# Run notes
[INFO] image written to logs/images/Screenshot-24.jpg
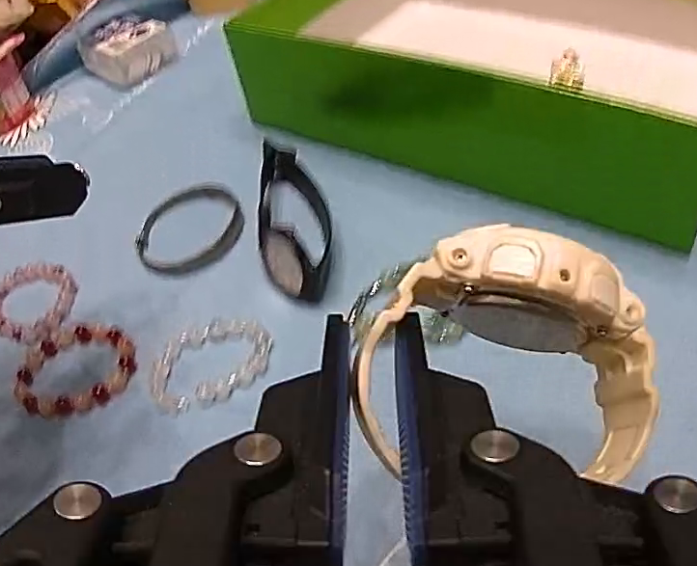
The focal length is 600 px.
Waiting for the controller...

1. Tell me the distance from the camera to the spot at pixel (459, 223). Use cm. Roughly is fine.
~28 centimeters.
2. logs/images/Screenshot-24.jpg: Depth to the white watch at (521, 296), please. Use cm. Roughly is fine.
~11 centimeters.
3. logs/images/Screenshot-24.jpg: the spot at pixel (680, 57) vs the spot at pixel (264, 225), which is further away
The spot at pixel (680, 57).
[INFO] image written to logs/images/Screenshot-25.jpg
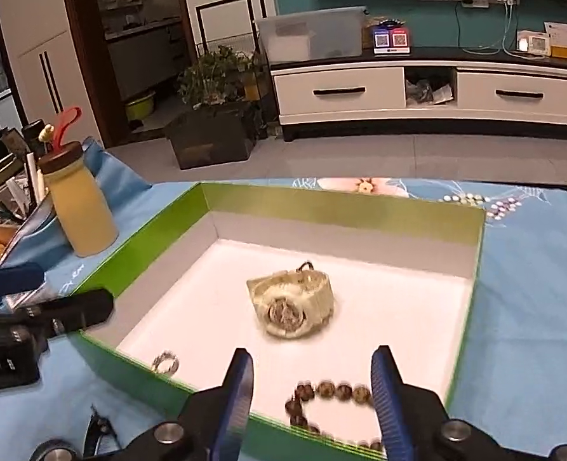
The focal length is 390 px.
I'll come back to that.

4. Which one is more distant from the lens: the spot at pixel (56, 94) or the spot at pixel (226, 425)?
The spot at pixel (56, 94).
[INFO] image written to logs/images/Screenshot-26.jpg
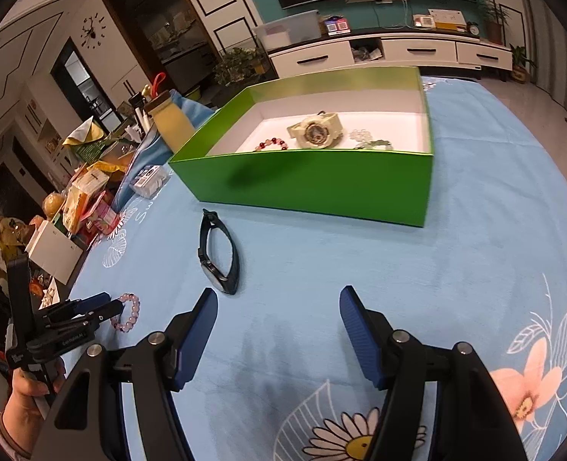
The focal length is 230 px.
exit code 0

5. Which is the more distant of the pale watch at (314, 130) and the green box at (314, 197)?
The pale watch.
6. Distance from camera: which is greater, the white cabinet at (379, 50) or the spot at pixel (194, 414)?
The white cabinet at (379, 50).
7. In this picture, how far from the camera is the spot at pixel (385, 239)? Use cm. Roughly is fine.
~18 centimeters.
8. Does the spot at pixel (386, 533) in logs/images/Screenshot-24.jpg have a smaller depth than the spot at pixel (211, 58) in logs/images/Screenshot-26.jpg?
Yes.
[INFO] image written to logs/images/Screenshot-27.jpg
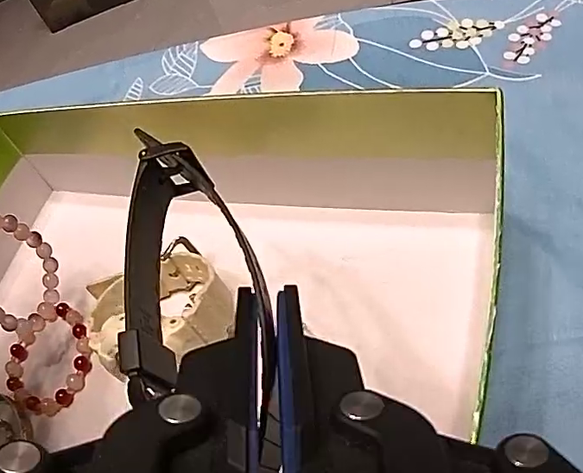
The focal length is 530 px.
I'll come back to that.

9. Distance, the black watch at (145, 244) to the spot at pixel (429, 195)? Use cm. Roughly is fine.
~13 centimeters.
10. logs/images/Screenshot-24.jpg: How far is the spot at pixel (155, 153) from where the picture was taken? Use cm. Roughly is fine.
~37 centimeters.
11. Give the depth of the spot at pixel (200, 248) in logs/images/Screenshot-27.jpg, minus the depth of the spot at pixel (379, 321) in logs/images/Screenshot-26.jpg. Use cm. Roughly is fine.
18 centimeters.
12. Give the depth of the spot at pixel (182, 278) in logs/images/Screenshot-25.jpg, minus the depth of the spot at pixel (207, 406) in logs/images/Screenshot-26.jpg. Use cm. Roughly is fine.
24 centimeters.
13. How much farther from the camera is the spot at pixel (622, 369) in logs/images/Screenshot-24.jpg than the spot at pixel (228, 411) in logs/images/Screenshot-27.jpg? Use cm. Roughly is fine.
3 centimeters.
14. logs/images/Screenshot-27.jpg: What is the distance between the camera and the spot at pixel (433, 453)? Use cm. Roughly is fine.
~7 centimeters.
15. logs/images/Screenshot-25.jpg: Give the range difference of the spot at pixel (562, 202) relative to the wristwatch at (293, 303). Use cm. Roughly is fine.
~10 centimeters.
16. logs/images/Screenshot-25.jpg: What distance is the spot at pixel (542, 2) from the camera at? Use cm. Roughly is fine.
~140 centimeters.
